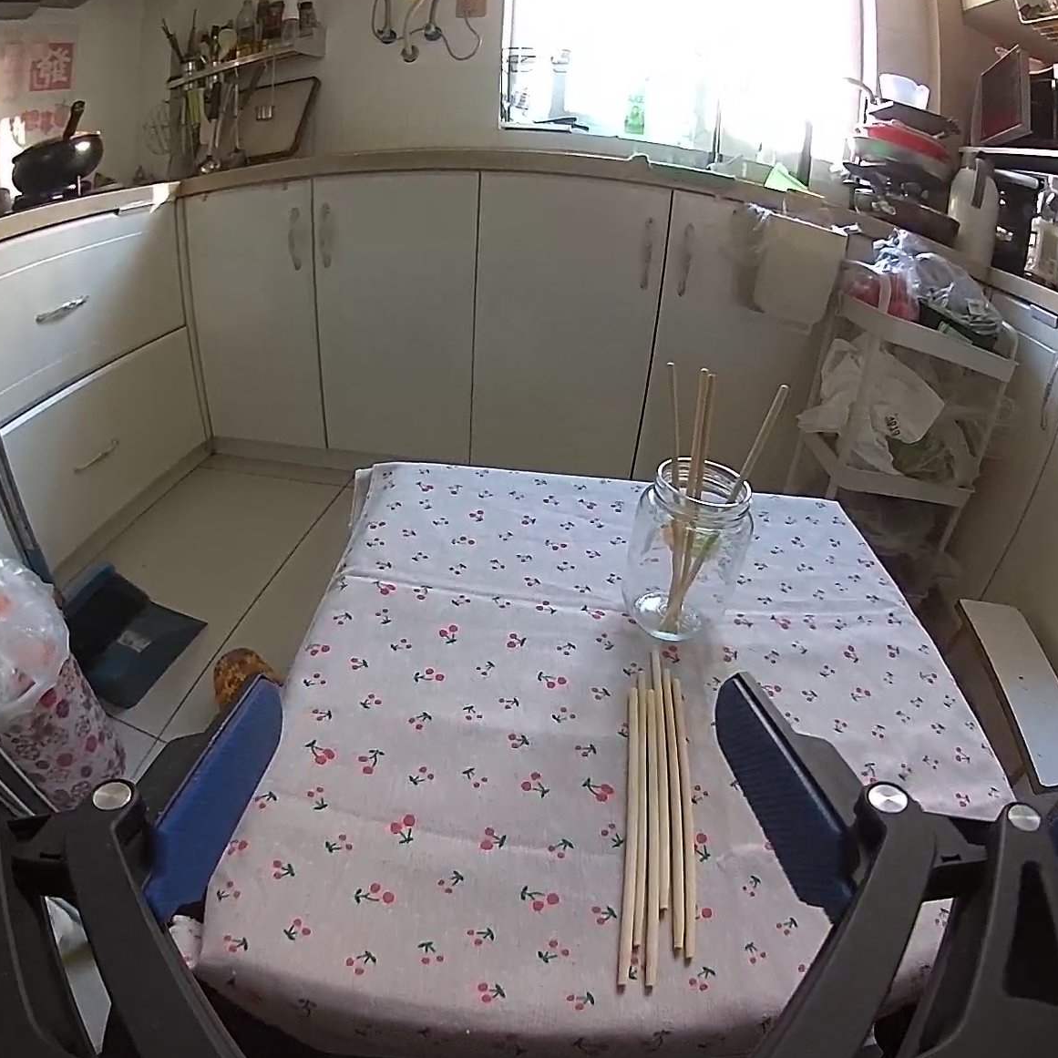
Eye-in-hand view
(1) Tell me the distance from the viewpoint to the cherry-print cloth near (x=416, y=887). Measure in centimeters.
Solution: 23.2 centimeters
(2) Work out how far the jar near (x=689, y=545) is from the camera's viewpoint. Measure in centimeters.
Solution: 34.4 centimeters
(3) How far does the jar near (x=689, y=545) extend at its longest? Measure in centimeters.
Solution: 13.1 centimeters
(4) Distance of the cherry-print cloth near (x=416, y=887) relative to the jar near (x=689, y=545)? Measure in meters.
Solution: 0.257 meters
